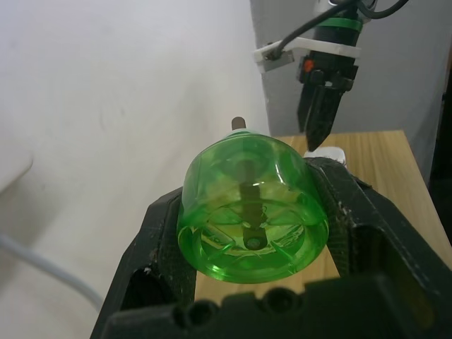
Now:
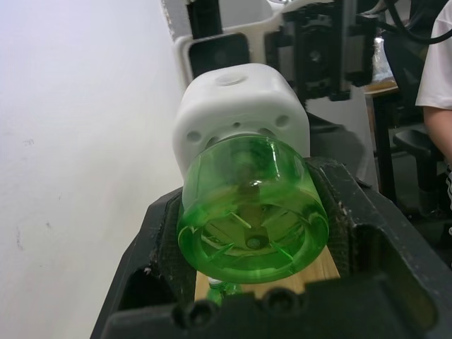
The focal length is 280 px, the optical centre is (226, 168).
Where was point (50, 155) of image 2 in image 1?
[134, 66]
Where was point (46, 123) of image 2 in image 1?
[133, 36]
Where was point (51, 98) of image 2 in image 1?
[137, 10]
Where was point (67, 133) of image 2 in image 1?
[148, 48]
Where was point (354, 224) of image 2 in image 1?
on the gripper
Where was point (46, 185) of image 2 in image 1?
[131, 95]
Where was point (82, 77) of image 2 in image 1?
out of view
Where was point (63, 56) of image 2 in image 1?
out of view
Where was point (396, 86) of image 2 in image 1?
out of view
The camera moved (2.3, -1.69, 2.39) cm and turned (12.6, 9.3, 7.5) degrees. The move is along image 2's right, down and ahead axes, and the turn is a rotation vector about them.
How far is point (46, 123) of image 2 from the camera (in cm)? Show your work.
Match in image 1: (133, 36)
Lens distortion: small
With the camera's turn undone = (133, 36) rotated by (-12.6, -9.3, -7.5) degrees = (75, 114)
Disparity in x = 75 - 46 = 29 px
Pixels from centre = 75 - 226 = -151 px
Depth = (focal length * move right - pixels from centre * move ahead) / disparity = (280 * 2.3 - (-151) * 2.39) / 29 = (644 - (-360.89)) / 29 = 1004.89 / 29 = 34.7 cm
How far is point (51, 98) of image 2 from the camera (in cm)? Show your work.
Match in image 1: (137, 10)
Lens distortion: small
With the camera's turn undone = (137, 10) rotated by (-12.6, -9.3, -7.5) degrees = (79, 90)
Disparity in x = 79 - 51 = 28 px
Pixels from centre = 79 - 226 = -147 px
Depth = (focal length * move right - pixels from centre * move ahead) / disparity = (280 * 2.3 - (-147) * 2.39) / 28 = (644 - (-351.33)) / 28 = 995.33 / 28 = 35.5 cm
